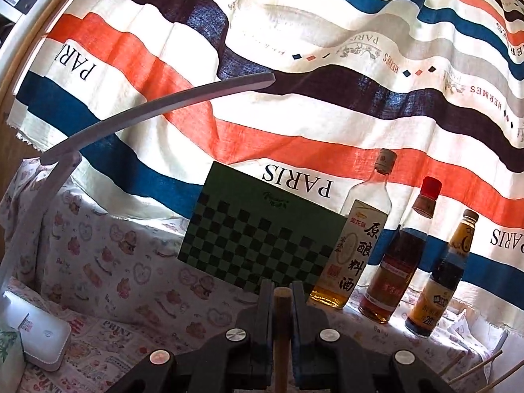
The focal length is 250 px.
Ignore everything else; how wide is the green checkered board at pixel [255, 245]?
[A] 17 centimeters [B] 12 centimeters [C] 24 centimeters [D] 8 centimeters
A
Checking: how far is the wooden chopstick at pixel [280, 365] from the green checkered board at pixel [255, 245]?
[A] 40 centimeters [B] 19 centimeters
B
